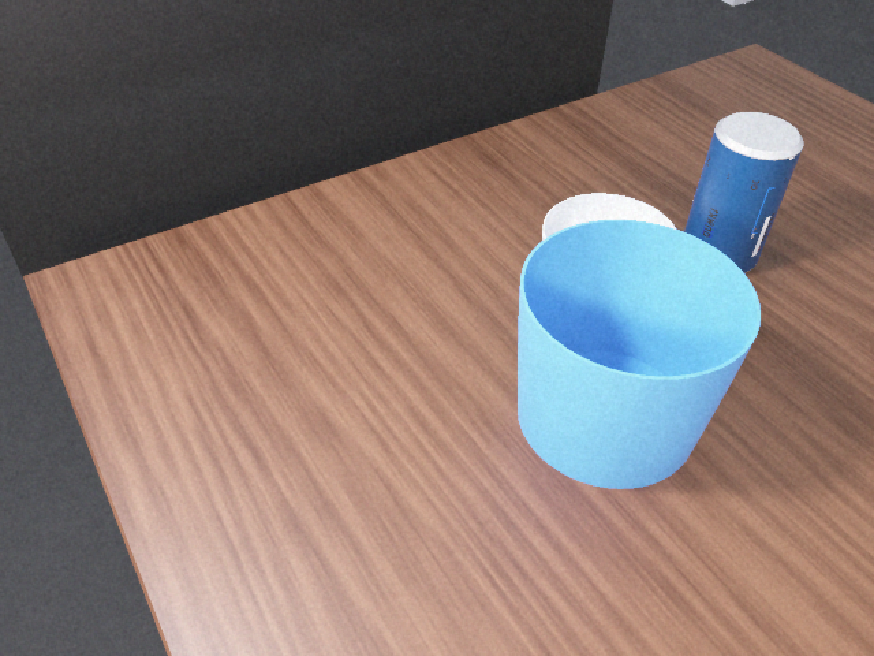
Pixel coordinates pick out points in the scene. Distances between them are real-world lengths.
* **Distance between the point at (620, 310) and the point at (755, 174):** 15.0 cm
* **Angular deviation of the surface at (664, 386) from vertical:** 1 deg
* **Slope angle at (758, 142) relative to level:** 1 deg
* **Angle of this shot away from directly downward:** 45 deg
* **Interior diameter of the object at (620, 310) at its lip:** 13.9 cm
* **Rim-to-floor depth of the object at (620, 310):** 11.6 cm
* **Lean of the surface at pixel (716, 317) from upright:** 4 deg
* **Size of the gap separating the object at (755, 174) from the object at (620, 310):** 11.7 cm
